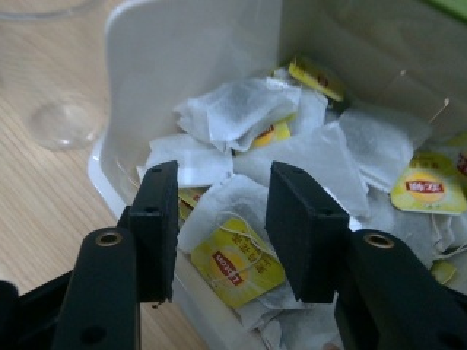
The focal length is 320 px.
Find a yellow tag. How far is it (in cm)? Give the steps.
Pixel: (237, 266)
Edges: (212, 232), (260, 295)
Span in pixels = sqrt((260 - 212)^2 + (295 - 232)^2) = 79 px
Real span ≈ 3.3 cm
Distance from the camera = focal length * real span / span in pixels = 320 * 3.3 / 79 = 13.4 cm
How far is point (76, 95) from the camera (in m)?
0.165
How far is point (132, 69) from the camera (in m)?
0.117
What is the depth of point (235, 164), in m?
0.148
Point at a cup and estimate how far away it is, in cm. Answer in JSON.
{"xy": [59, 121], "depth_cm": 17.6}
